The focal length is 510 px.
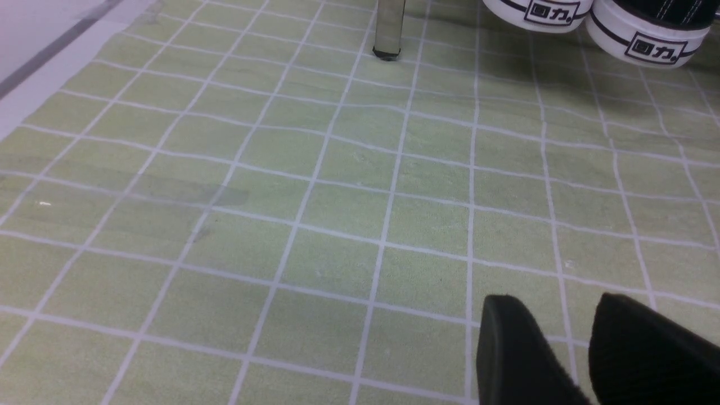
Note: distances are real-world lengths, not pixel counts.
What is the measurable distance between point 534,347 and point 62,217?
248mm

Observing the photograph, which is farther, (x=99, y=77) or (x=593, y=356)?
(x=99, y=77)

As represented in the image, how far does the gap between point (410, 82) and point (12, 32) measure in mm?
289

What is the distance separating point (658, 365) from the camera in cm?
9.5

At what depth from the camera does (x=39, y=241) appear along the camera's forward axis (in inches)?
9.70

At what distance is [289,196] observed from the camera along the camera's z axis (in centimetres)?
28.5

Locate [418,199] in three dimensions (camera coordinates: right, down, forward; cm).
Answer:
(3.3, -0.5, 29.5)

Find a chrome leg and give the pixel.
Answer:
(388,28)

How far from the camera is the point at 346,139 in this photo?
325 millimetres

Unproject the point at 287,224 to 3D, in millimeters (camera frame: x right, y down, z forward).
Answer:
(-40, 8, 272)

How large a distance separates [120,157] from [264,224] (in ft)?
0.32

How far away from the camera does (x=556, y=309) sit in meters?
0.25

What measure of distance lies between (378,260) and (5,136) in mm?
227

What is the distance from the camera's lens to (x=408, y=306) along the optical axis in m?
0.24

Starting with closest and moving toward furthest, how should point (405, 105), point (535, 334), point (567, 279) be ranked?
point (535, 334) → point (567, 279) → point (405, 105)

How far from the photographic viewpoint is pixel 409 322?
0.24m

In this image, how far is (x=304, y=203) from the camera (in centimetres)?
28.3

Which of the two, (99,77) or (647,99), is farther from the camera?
(647,99)
